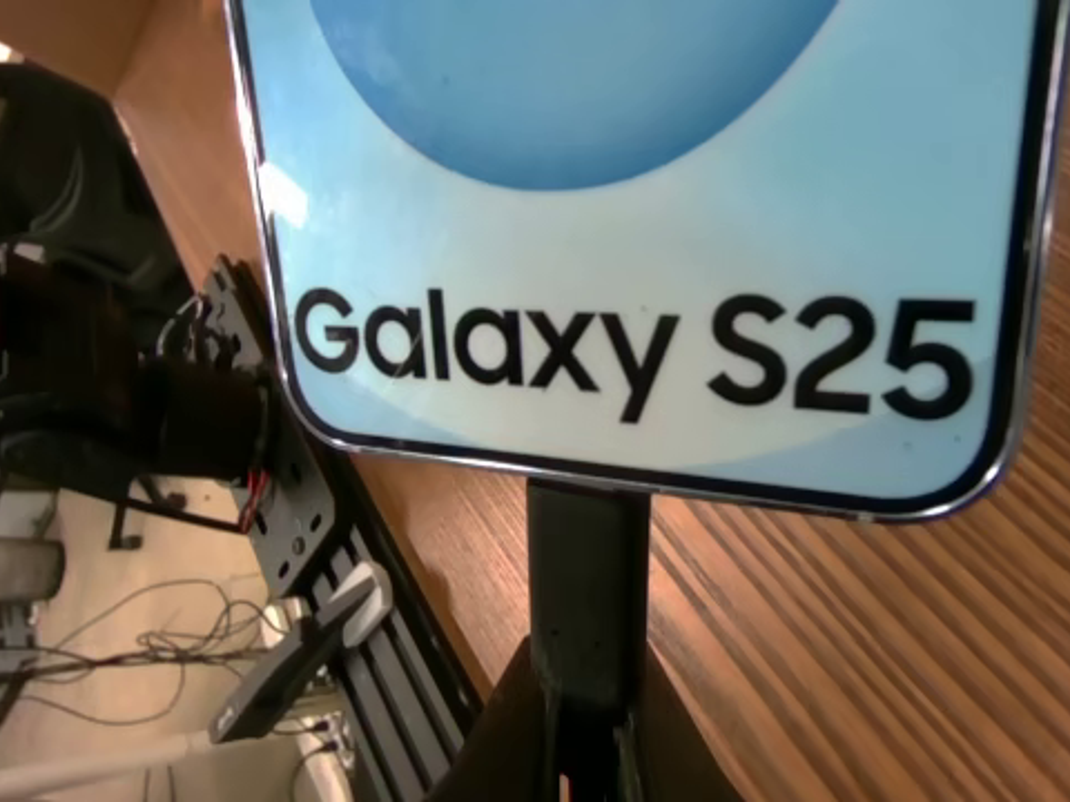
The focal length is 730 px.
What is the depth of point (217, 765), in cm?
169.8
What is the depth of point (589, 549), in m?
0.071
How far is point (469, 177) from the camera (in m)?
0.061
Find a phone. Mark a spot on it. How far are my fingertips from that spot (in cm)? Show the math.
Where the fingertips would meet: at (586, 664), depth ≈ 9.5 cm
Phone: at (656, 221), depth ≈ 5.7 cm
Ahead = object depth - fingertip depth = 5.7 - 9.5 = -3.8 cm
Right of the fingertips ≈ 0.6 cm
Down from the fingertips ≈ -4.9 cm
Total distance = sqrt(ahead^2 + right^2 + down^2) = sqrt((-3.8)^2 + 0.6^2 + (-4.9)^2) = 6.2 cm
